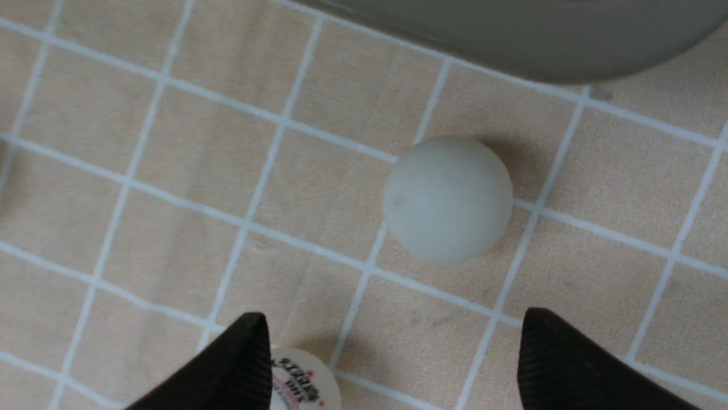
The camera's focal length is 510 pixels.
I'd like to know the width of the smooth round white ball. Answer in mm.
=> 42
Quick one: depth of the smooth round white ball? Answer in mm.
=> 168
